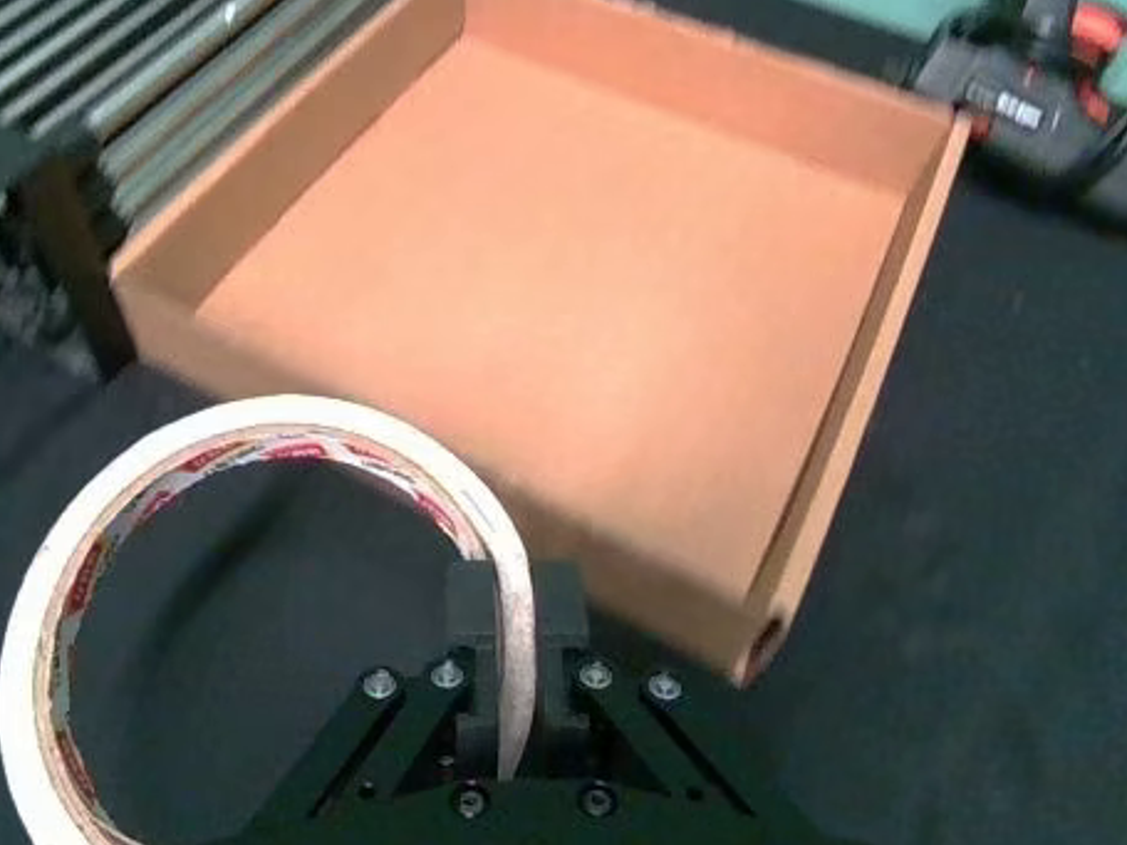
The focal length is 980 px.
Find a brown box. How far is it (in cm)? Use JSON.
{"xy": [598, 236], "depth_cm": 33.7}
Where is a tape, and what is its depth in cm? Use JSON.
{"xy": [221, 437], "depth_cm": 19.1}
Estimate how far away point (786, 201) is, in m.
0.35
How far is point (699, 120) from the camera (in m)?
0.38
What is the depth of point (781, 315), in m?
0.32
